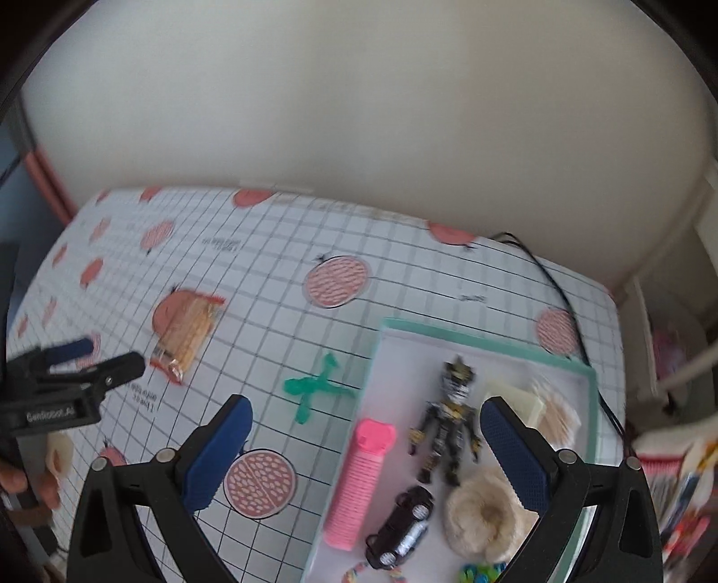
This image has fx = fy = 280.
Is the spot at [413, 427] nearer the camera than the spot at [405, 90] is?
yes
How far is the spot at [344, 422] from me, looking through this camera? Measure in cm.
21.9
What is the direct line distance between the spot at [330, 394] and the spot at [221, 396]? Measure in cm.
10.4
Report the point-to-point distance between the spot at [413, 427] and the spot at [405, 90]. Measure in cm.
36.5
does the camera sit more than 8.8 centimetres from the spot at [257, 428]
yes
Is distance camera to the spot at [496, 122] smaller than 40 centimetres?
yes
